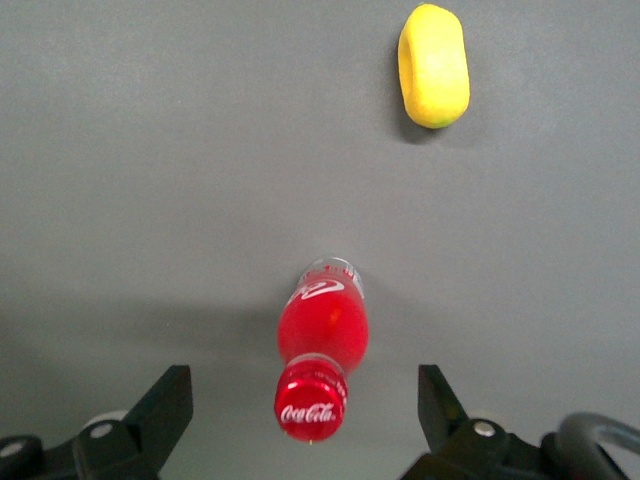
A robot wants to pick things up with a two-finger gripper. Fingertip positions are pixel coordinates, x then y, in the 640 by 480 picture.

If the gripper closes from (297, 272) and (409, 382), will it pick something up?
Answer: No

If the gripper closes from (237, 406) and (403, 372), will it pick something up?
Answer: Yes

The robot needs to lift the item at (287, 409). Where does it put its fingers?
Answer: [[258, 367], [369, 379]]

